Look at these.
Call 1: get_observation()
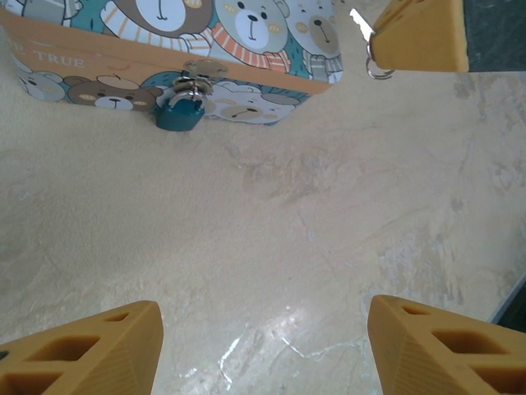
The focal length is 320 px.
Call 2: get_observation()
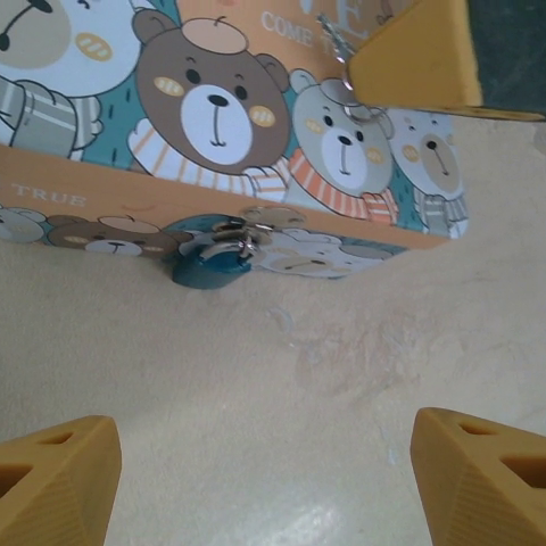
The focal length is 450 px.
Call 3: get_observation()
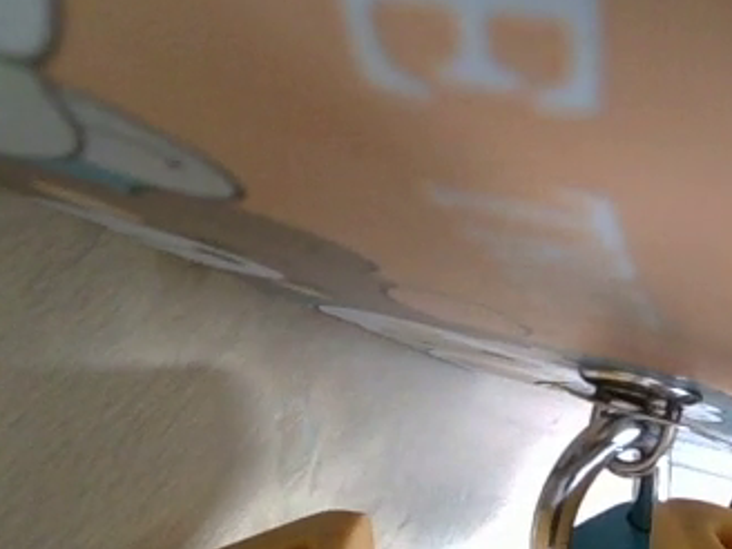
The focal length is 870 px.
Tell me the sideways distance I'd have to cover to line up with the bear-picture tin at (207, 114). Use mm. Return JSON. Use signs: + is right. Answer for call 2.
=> {"right_mm": -16}
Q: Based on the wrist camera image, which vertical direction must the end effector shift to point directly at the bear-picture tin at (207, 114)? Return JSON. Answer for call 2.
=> {"result": "up"}
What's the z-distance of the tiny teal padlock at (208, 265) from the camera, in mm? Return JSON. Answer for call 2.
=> {"result_mm": 169}
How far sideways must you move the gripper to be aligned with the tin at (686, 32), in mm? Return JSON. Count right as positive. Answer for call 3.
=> {"right_mm": 6}
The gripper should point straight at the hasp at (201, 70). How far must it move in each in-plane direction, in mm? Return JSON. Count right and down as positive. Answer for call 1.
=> {"right_mm": -31, "down_mm": -58}
